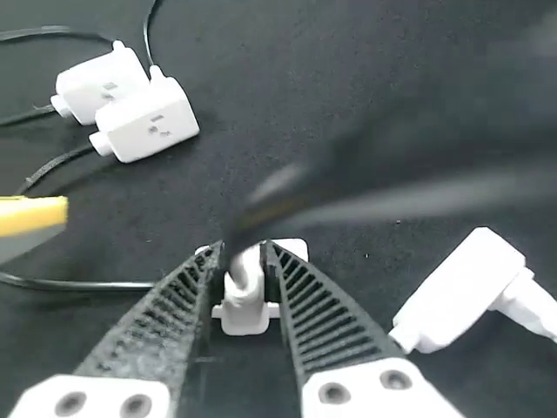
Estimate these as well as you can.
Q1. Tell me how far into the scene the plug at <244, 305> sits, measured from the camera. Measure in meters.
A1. 0.128 meters

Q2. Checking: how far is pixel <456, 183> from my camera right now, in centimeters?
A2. 20.0 centimeters

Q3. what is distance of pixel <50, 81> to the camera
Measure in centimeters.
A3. 28.2 centimeters

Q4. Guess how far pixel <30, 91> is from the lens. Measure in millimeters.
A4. 279 millimeters

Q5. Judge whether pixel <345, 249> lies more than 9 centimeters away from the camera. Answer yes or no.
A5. yes

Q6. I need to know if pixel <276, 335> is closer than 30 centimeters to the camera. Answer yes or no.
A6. yes

